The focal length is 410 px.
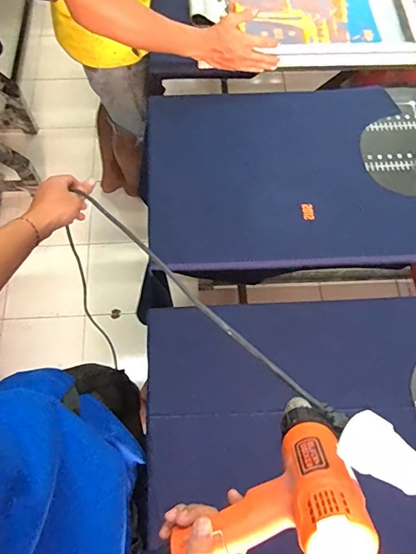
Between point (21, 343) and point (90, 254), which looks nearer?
point (21, 343)

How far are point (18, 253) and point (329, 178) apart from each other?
586mm

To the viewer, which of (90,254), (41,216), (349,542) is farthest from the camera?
(90,254)

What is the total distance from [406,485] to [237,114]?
2.367 ft

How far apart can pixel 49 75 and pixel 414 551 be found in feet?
8.20

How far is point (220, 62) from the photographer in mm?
900

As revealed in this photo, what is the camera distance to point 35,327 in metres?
1.64

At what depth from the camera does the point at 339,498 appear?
357 mm

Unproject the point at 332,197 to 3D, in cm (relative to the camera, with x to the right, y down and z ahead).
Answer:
(24.1, -15.3, 80.6)

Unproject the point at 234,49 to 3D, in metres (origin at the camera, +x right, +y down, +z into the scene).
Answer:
(0.055, -0.469, 0.856)

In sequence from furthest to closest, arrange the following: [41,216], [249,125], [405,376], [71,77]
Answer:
[71,77] > [249,125] > [405,376] > [41,216]

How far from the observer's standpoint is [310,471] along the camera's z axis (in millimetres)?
393

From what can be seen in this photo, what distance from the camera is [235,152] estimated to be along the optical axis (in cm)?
82.2

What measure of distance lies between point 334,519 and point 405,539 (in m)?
0.37

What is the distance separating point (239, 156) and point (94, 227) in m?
1.09

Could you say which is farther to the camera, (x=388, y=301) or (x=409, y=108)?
(x=409, y=108)

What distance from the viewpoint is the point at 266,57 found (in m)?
0.90

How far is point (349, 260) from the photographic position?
0.76 m

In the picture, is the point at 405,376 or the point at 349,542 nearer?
the point at 349,542

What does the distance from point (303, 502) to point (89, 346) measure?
4.453ft

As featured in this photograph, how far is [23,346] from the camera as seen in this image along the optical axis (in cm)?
159.6

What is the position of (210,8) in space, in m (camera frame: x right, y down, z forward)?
(0.007, -0.610, 0.944)

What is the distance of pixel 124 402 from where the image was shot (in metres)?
0.72
